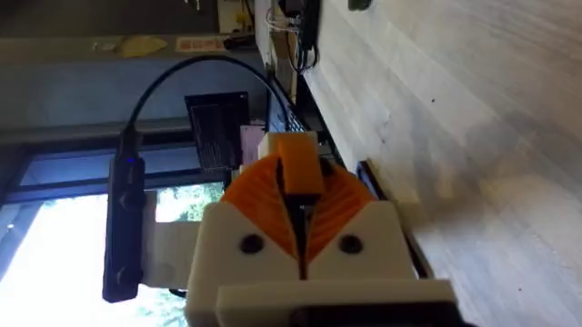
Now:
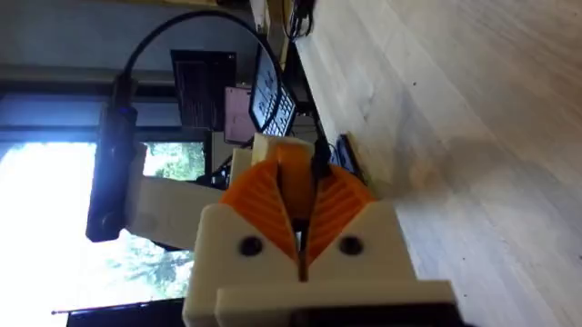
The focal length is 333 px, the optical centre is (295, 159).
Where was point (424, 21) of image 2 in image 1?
[434, 35]
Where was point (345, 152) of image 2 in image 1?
[366, 178]
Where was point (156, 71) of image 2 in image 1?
[173, 118]
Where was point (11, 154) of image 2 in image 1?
[42, 213]
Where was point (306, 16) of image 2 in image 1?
[311, 48]
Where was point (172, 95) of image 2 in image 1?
[190, 140]
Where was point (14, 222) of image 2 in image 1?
[45, 280]
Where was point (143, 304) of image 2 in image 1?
out of view
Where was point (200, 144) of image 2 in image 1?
[221, 184]
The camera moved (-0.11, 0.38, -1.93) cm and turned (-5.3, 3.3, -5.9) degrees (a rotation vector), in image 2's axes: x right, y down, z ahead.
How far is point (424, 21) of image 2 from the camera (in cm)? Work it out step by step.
Same point in image 1: (434, 35)
Lens distortion: small
Without the rotation = (434, 35) rotated by (5.3, -3.3, 5.9) degrees = (430, 17)
Parallax in x = 430 − 424 = 6 px, too small to triangulate
Estimated depth ≈ 34.4 cm
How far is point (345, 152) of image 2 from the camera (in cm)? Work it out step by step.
Same point in image 1: (366, 178)
Lens distortion: small
Without the rotation = (366, 178) rotated by (5.3, -3.3, 5.9) degrees = (345, 153)
Parallax in y = 153 − 152 = 1 px, too small to triangulate
Estimated depth ≈ 52.2 cm
